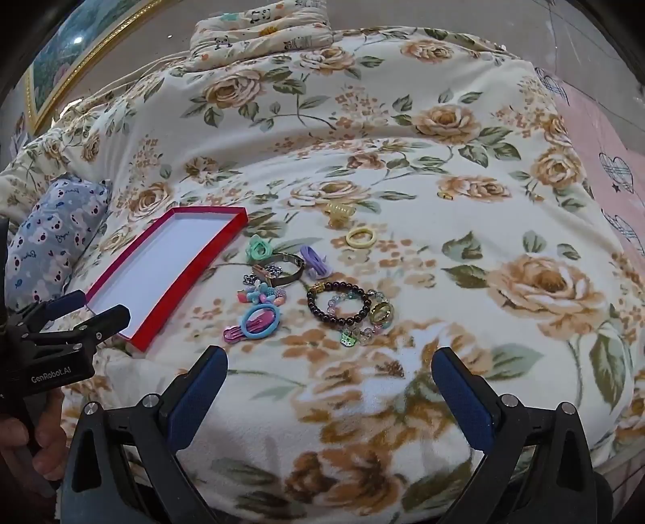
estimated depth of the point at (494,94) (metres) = 0.418
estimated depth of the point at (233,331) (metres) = 0.231
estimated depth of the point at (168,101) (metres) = 0.465
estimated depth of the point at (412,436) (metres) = 0.141
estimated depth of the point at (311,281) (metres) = 0.280
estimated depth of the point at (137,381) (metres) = 0.180
